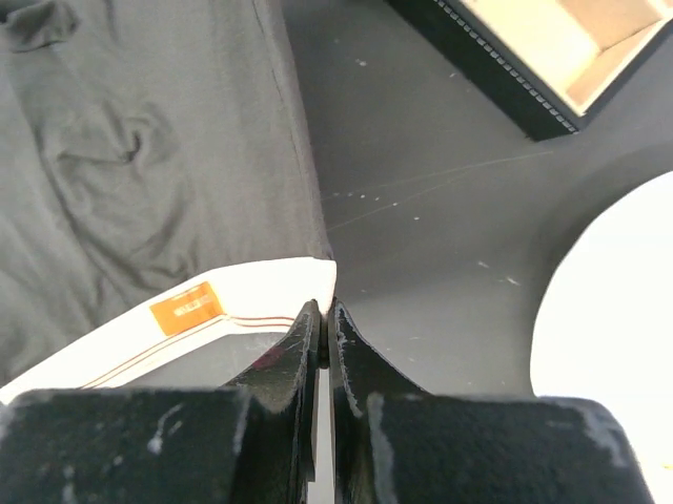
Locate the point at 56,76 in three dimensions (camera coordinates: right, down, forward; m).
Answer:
(-0.165, -0.106, 0.239)

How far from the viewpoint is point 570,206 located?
255 millimetres

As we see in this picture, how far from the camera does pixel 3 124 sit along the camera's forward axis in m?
0.242

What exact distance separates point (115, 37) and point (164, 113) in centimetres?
5.1

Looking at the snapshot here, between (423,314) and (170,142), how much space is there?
0.188 metres

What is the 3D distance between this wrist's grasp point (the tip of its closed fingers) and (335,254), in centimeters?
11.3

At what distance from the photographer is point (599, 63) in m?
0.223

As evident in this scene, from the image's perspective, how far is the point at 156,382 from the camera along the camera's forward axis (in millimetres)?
272

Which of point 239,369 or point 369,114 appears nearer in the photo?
point 369,114

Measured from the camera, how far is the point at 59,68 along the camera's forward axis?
23.9 cm

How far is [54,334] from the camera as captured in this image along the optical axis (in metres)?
0.257

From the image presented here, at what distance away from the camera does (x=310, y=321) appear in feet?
0.386

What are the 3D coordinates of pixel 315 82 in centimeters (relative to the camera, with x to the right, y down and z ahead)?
(-1.2, -10.3, 24.3)

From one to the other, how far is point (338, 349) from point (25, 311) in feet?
0.825

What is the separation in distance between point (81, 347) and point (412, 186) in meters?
0.230

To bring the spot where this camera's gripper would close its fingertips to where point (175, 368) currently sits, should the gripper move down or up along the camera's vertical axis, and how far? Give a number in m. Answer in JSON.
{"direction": "down", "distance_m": 0.054}

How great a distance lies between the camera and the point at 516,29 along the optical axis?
23.3 centimetres

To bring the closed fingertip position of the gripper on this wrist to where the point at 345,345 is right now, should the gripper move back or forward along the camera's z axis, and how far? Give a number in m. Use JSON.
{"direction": "back", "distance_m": 0.050}

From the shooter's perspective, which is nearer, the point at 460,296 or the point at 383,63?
the point at 383,63

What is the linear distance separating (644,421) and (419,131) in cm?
22.9

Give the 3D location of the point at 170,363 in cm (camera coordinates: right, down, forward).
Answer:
(-10.9, 7.1, 27.0)

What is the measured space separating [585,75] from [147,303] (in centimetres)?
28.9

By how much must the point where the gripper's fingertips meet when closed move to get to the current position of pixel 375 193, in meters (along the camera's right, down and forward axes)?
(0.028, -0.058, 0.105)

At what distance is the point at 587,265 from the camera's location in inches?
8.84
